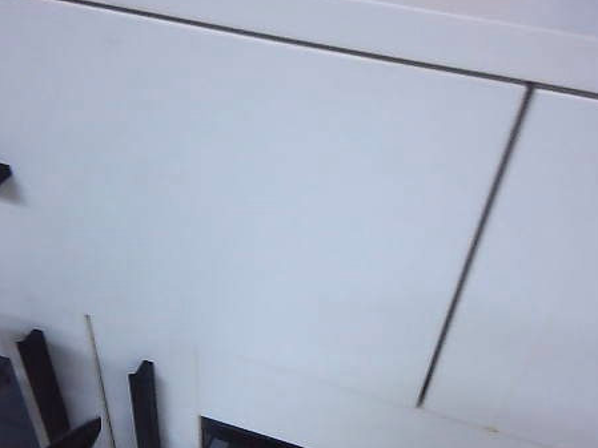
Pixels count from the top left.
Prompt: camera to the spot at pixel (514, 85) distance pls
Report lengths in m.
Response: 0.209

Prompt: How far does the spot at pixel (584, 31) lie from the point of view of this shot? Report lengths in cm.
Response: 19.7

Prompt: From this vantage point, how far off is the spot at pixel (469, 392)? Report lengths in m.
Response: 0.305

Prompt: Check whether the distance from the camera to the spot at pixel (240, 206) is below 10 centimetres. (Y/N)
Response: N.

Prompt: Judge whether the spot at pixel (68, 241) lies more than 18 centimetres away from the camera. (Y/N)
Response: Y.

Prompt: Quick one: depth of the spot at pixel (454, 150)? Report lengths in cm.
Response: 22.8

